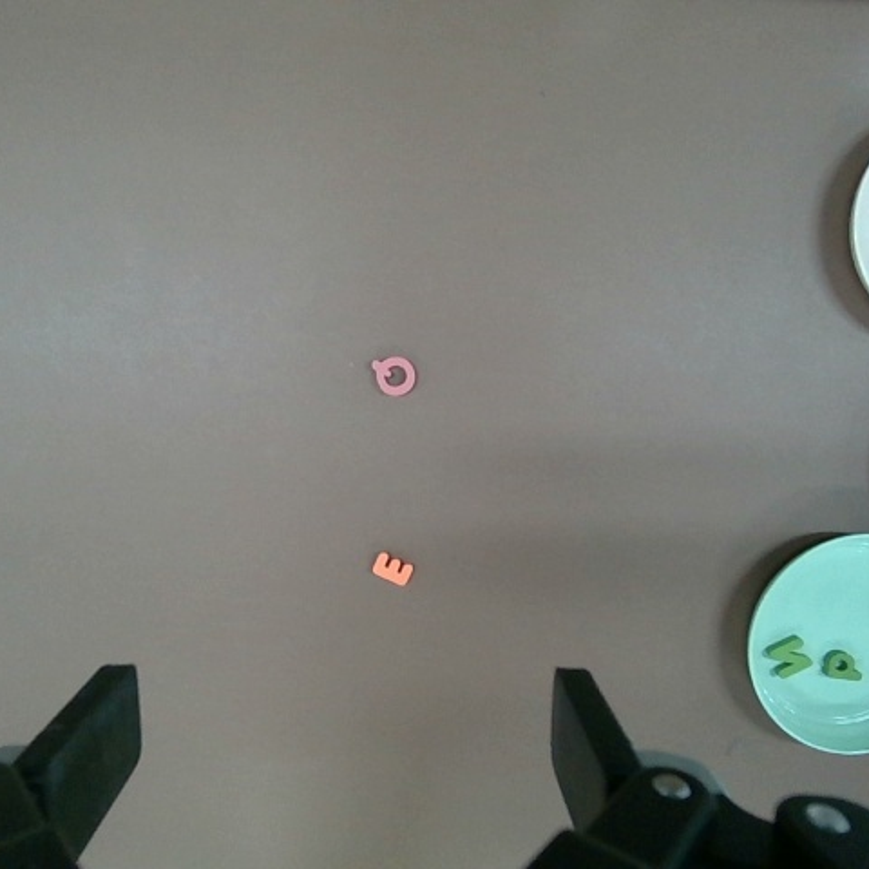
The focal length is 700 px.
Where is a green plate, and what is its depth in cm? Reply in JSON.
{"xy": [857, 629], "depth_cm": 62.8}
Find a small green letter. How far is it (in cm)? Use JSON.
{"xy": [784, 650], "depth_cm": 62.2}
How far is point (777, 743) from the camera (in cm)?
64.1
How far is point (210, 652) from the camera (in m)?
0.62
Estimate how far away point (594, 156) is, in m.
0.59
